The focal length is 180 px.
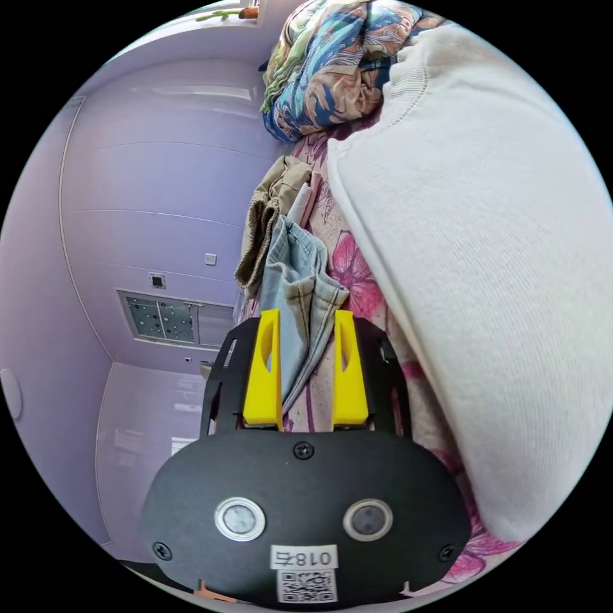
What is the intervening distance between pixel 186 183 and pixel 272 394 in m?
1.416

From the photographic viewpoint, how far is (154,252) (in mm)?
1083

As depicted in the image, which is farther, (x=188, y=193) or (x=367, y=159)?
(x=188, y=193)

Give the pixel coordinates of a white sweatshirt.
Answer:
[486,256]

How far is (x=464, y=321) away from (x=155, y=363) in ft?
10.246

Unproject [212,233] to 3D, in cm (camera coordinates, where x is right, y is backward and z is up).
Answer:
(-71.0, -113.8, 58.5)

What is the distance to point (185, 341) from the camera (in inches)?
74.82

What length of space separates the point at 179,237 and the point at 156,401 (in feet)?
7.578

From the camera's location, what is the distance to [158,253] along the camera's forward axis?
110.4 cm

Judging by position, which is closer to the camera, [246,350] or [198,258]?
[246,350]

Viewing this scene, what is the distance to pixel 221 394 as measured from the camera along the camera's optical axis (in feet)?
0.218

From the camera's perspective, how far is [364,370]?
7.8cm

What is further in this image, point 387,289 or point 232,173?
point 232,173

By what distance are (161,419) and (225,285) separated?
2136mm

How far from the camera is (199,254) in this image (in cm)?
122.4

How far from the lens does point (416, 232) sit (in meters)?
0.047

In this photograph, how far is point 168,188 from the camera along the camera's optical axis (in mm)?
811

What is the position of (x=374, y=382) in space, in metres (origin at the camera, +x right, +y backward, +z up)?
(0.028, -0.072, -0.030)
